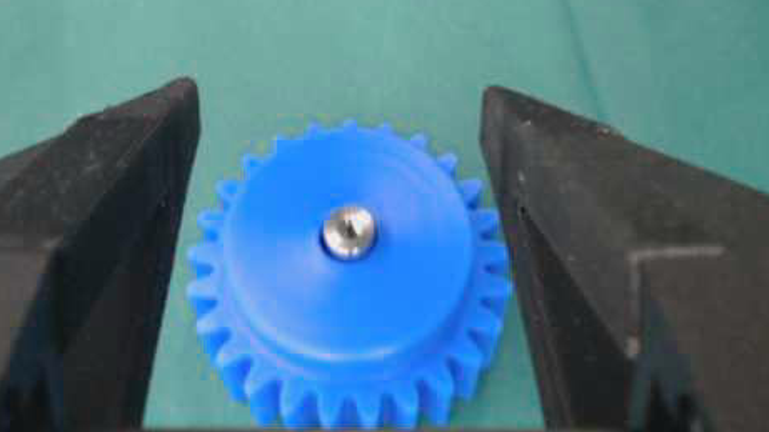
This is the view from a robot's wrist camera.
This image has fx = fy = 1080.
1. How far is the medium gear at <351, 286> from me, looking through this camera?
~0.246 m.
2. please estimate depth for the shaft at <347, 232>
~0.251 m.
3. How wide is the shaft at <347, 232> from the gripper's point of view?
~0.013 m.
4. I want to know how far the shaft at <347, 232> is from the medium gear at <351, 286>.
~0.012 m.
